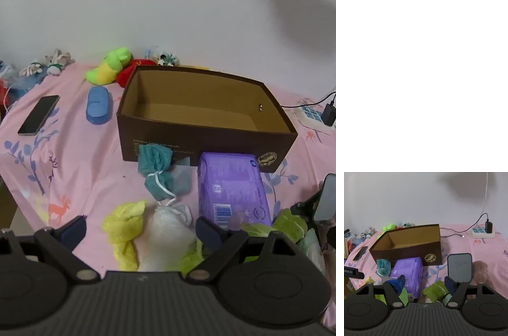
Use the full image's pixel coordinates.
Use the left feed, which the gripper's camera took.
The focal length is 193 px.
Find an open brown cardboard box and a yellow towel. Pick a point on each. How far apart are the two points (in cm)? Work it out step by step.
Open brown cardboard box: at (202, 134), depth ≈ 27.8 cm
Yellow towel: at (124, 232), depth ≈ 24.9 cm
Offset in the image plane ≈ 18.0 cm
Depth offset = 27.8 − 24.9 = 2.9 cm
Straight-line distance = √(offset in the image plane² + depth offset²) = √(18.0² + 2.9²) = 18.2 cm
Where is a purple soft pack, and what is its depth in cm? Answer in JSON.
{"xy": [231, 191], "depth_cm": 25.7}
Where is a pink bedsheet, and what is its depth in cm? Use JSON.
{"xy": [76, 170], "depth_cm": 39.0}
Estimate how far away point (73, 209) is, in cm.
38.3
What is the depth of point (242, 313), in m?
0.036
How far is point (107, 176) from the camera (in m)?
0.351
